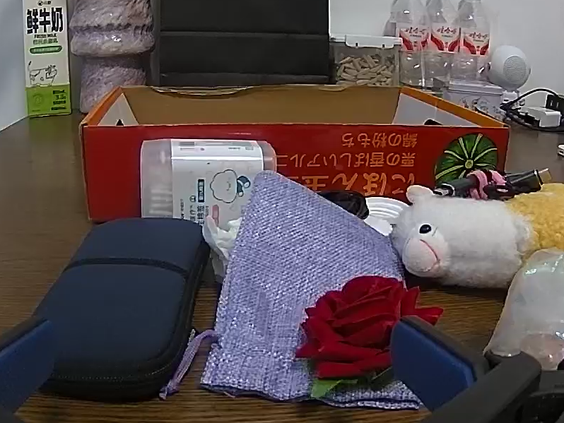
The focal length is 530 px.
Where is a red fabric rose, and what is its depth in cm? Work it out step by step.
Position in the image: (360, 326)
Endpoints: (313, 371), (404, 283)
Size in the image = √((404 − 313)² + (371 − 283)²) = 127 px
True size ≈ 4.9 cm
Depth = focal length × true size ÷ size in the image = 530 × 4.9 ÷ 127 = 20.4 cm
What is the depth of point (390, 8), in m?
0.858
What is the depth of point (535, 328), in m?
0.170
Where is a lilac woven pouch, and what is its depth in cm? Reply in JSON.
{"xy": [292, 284], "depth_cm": 25.8}
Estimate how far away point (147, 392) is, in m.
0.198
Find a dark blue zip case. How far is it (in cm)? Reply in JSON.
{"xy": [123, 305], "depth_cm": 22.3}
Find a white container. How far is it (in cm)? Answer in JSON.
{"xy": [208, 178], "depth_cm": 32.2}
